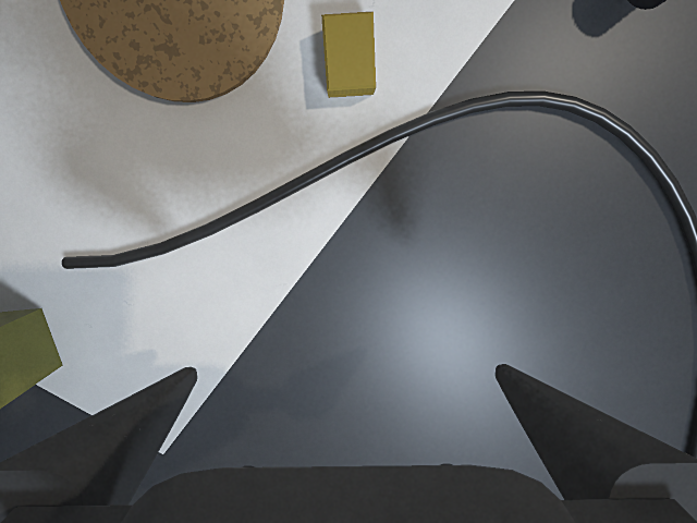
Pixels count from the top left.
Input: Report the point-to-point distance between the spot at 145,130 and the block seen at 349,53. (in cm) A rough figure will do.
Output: about 10 cm
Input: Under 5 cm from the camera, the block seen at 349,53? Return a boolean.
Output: false
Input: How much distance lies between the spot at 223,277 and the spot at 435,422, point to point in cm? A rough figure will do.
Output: about 15 cm
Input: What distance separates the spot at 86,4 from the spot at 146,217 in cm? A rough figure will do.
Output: about 9 cm
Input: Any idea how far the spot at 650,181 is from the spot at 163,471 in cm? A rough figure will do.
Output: about 31 cm
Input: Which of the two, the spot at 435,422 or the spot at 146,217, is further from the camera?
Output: the spot at 435,422
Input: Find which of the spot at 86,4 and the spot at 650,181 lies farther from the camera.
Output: the spot at 650,181
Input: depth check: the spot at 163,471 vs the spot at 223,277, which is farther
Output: the spot at 163,471
